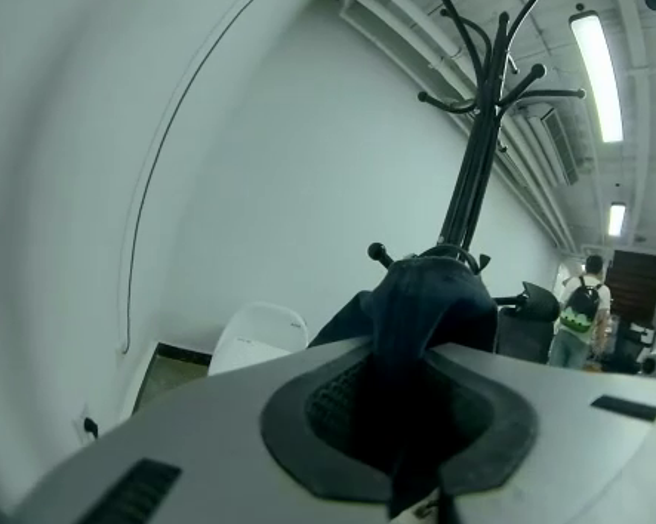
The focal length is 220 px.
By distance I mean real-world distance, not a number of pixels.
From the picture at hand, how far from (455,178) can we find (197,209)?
2071 mm

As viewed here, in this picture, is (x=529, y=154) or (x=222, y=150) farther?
(x=529, y=154)

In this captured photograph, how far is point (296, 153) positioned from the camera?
129.3cm

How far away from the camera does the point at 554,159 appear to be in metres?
1.409

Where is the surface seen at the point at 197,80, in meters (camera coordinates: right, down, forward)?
(-0.804, -0.957, 0.985)

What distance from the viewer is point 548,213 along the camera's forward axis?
227.3 centimetres

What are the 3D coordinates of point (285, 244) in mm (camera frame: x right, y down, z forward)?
(-267, -102, 1415)

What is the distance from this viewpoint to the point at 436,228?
5.933 ft

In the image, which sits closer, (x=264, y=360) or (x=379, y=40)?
(x=264, y=360)

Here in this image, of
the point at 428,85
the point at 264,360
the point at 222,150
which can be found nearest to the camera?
the point at 264,360

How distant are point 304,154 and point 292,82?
0.481m

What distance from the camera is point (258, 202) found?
1.298 m

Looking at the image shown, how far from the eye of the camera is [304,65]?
1141mm

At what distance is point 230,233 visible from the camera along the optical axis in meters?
1.289

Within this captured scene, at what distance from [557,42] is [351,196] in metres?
1.964

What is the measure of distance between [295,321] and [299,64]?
155.3 centimetres

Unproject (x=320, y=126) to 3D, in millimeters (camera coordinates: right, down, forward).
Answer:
(-83, -860, 1293)

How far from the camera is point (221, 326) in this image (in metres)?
1.401

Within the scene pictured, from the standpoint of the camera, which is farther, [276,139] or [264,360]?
[276,139]

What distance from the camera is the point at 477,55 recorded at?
235 mm

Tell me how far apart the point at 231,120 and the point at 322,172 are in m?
0.622

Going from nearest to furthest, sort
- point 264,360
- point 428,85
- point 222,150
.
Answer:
1. point 264,360
2. point 222,150
3. point 428,85

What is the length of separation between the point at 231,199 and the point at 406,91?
1556 millimetres
